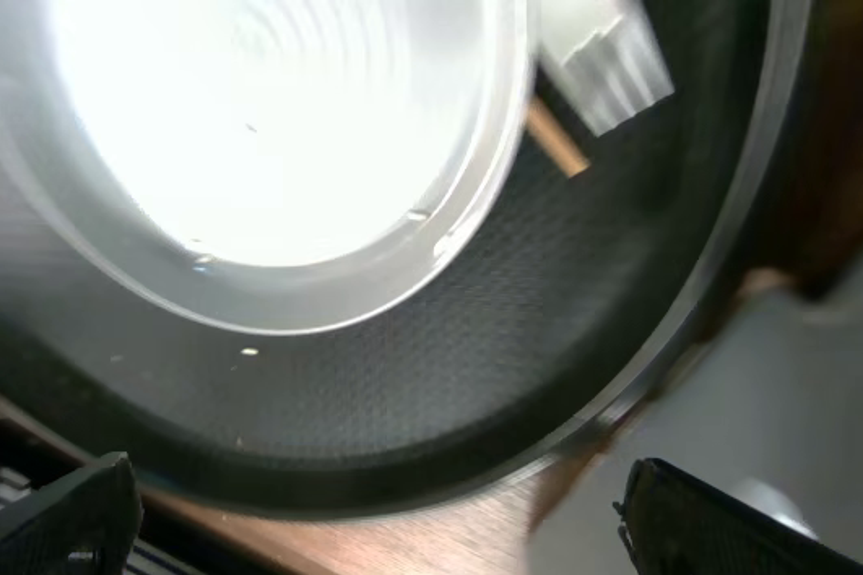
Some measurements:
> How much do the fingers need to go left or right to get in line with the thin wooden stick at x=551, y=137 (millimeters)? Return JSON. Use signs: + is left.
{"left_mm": -53}
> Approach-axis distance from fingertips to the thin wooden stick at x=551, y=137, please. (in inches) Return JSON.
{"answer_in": 3.9}
